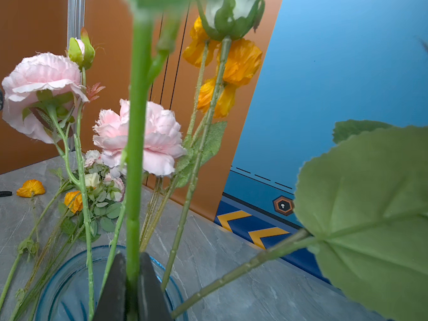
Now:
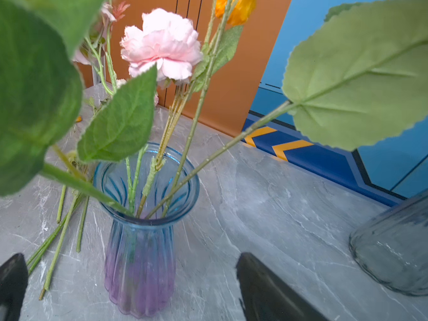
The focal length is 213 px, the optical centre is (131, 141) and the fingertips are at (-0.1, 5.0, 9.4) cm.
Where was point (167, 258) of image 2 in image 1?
out of view
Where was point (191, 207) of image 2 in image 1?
out of view
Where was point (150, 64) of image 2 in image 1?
[127, 155]
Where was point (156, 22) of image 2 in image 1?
[136, 111]
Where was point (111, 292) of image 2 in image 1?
out of view
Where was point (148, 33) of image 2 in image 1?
[126, 121]
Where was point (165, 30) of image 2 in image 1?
[146, 120]
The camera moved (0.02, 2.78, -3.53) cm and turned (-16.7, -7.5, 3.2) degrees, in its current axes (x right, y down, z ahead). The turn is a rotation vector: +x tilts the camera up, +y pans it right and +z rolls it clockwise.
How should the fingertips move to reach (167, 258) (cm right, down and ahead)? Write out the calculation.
Same point in image 1: out of view, so can't triangulate
Depth ≈ 25.2 cm
Right of the camera ≈ 4.2 cm
Down from the camera ≈ 12.9 cm
From the fingertips = (right, down, depth) − fingertips = (4.2, 12.9, 25.2) − (-0.1, 5.0, 9.4) = (4.3, 7.9, 15.8) cm
Would the fingertips close on that exact spot? no
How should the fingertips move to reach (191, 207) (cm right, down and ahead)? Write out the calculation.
Same point in image 1: out of view, so can't triangulate
Depth ≈ 17.9 cm
Right of the camera ≈ 5.0 cm
Down from the camera ≈ 5.1 cm
From the fingertips = (right, down, depth) − fingertips = (5.0, 5.1, 17.9) − (-0.1, 5.0, 9.4) = (5.1, 0.1, 8.5) cm
Would the fingertips close on that exact spot? no
